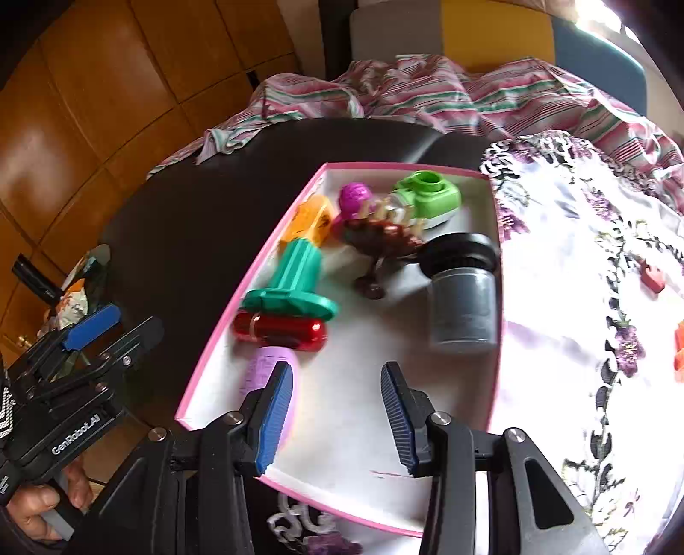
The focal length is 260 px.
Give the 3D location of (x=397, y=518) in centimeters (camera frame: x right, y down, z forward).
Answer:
(3.6, 13.1, 11.2)

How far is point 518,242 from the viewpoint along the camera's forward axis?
0.663 feet

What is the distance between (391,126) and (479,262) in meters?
0.380

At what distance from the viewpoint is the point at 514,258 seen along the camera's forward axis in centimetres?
19.5

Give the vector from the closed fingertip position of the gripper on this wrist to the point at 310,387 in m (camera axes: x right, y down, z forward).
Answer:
(-0.019, 0.025, 0.045)

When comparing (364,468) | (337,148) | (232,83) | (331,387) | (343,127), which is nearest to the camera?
(364,468)

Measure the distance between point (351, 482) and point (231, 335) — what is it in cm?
13.9

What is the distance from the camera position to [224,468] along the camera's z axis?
54 millimetres

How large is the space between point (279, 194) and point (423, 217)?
0.210 meters

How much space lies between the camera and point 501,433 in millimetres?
128

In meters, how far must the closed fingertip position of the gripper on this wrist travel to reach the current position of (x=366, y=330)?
0.064

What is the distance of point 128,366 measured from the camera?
0.355ft

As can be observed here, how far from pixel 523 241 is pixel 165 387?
1.236 feet

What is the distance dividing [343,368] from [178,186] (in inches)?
22.62

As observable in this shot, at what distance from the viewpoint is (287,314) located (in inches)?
7.26

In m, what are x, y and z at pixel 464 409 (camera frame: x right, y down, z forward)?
(0.081, 0.070, 0.141)

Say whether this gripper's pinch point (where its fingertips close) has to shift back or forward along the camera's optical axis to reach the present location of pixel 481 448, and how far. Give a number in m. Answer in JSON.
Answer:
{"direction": "back", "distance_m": 0.066}

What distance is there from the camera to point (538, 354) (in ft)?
0.484

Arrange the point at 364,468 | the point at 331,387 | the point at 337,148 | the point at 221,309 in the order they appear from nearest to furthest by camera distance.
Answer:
the point at 364,468 < the point at 331,387 < the point at 221,309 < the point at 337,148

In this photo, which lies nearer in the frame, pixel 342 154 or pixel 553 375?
pixel 553 375

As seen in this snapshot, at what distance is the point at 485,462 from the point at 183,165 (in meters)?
0.831

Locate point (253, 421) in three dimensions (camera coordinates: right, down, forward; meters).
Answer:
(-0.026, 0.039, 0.074)

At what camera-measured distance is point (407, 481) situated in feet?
0.411

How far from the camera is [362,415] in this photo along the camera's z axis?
155mm

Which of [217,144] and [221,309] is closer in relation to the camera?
[221,309]

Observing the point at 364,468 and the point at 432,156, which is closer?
the point at 364,468

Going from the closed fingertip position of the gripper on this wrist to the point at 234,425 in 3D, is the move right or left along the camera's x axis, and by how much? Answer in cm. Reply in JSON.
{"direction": "left", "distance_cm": 3.3}
